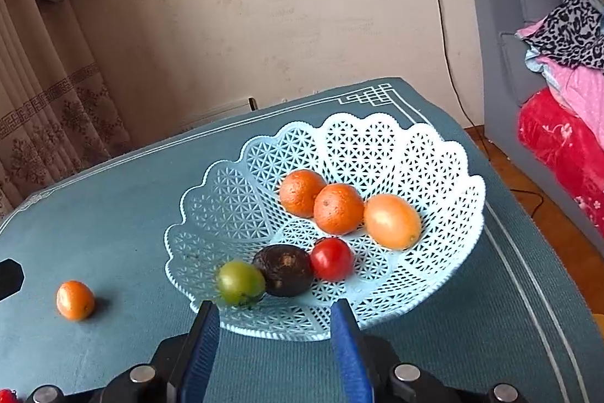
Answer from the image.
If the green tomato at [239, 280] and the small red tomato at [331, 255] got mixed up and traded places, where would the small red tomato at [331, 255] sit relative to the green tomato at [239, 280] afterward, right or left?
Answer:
left
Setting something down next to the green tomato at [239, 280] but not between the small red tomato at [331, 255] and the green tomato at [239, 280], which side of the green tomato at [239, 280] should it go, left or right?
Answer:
left
